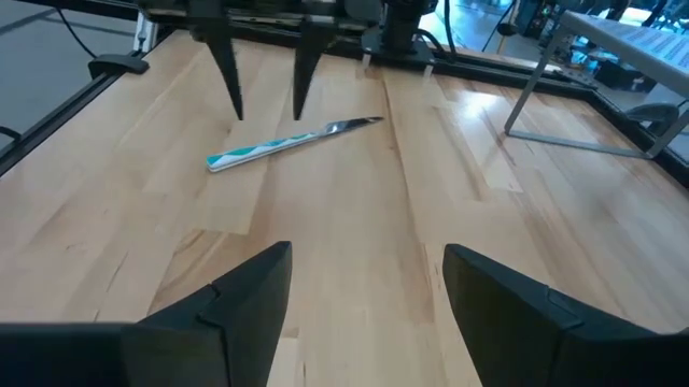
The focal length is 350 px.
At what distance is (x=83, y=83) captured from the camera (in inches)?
15.46

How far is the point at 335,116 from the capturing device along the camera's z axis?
430mm

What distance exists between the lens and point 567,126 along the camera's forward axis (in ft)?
1.757

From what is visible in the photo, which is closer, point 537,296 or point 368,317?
point 537,296

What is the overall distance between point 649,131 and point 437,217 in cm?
44.0

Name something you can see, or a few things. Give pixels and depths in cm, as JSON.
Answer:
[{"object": "teal-handled knife", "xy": [282, 144], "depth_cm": 36.1}]

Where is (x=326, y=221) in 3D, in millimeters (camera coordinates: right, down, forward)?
(-12, 22, 295)

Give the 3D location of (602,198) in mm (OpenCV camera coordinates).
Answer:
(301, 2, 399)

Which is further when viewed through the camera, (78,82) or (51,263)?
(78,82)

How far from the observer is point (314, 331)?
221 millimetres

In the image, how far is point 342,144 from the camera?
38.7 centimetres

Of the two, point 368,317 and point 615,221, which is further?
point 615,221

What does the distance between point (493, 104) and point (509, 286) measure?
0.539 metres

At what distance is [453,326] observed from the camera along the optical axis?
24.1 cm

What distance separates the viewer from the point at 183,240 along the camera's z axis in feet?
0.838

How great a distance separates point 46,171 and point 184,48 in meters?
0.296

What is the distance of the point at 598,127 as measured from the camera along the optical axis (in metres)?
0.552

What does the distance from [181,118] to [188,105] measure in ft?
0.098
